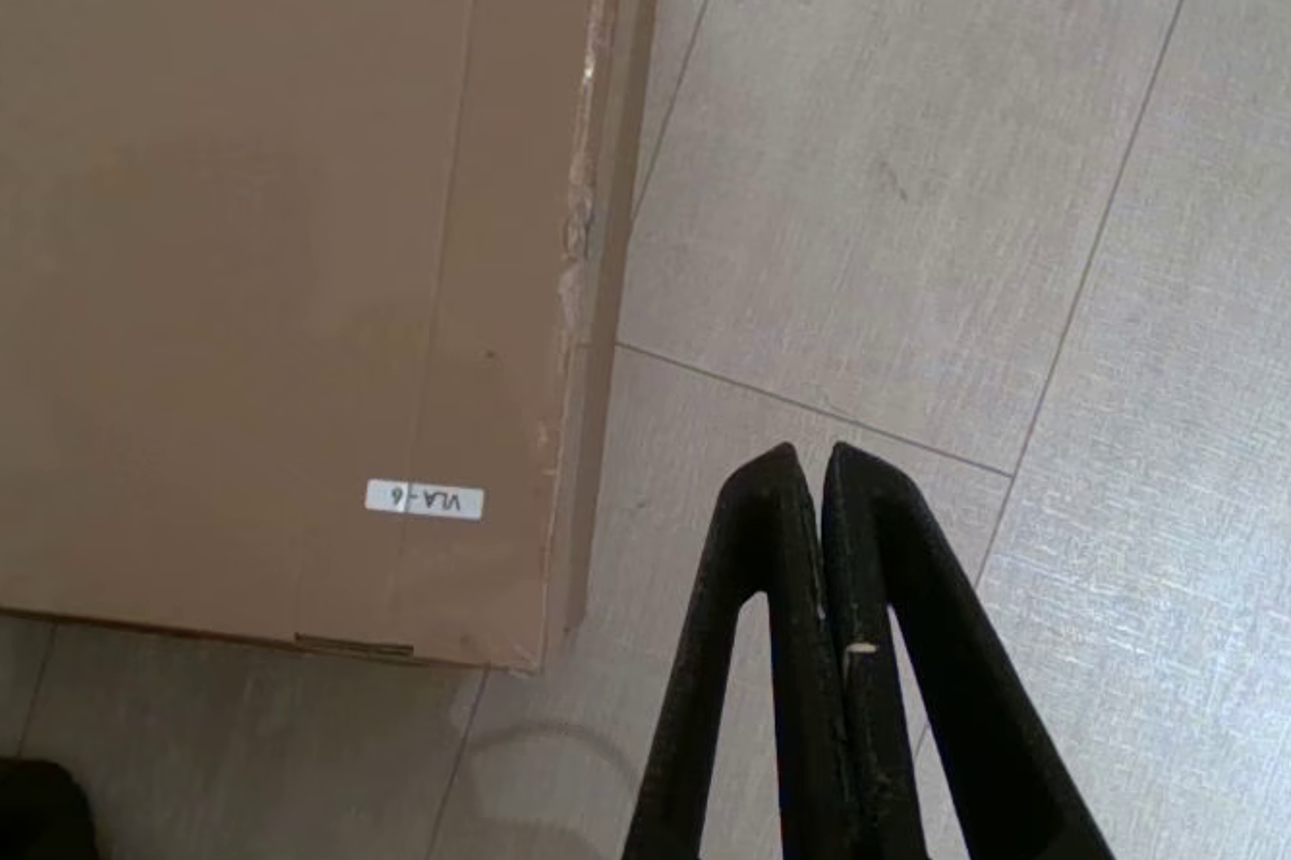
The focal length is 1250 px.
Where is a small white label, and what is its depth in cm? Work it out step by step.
Location: (393, 497)
Endpoints: (368, 494), (481, 504)
Apparent span = sqrt((481 - 368)^2 + (504 - 494)^2) = 113 px
Real span ≈ 4.1 cm
Depth = focal length * real span / apparent span = 1250 * 4.1 / 113 = 45.4 cm
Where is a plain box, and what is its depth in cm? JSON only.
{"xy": [128, 250], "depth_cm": 45.4}
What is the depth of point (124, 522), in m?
0.451
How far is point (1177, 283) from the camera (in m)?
0.629
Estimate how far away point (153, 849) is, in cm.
64.0
